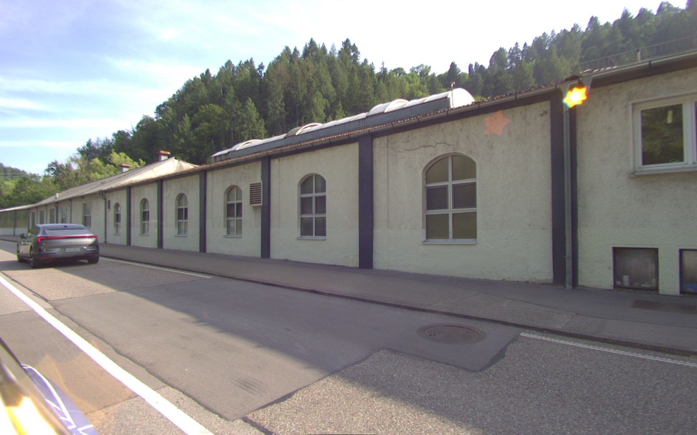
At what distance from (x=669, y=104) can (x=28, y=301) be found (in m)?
13.0

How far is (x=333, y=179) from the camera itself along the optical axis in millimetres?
11693

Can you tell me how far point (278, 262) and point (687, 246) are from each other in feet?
36.2

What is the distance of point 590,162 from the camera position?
23.5 feet

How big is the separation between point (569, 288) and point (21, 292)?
1214 cm

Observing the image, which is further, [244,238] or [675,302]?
[244,238]

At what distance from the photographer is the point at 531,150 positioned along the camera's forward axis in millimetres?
7826

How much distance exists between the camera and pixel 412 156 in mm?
9776

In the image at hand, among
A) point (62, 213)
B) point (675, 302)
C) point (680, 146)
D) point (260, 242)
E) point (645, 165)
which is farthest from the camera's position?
point (62, 213)

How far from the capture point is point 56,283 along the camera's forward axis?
981cm

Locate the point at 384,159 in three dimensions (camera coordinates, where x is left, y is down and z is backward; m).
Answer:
(-1.18, -1.59, -10.40)

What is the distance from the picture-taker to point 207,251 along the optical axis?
1689cm

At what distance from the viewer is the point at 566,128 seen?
7263mm

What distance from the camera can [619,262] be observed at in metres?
6.86

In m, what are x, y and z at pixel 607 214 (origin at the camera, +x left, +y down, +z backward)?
(-5.07, -0.04, -6.95)

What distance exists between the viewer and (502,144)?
826 cm

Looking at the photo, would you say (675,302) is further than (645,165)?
No

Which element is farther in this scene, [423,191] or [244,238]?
[244,238]

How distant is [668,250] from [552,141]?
278 cm

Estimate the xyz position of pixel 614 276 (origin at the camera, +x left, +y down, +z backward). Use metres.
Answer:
(-5.13, 1.11, -6.85)

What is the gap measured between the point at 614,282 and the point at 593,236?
0.89 metres

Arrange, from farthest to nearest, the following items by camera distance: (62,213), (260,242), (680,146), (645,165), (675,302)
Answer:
(62,213) > (260,242) > (680,146) > (645,165) > (675,302)

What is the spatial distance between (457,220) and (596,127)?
11.1 feet
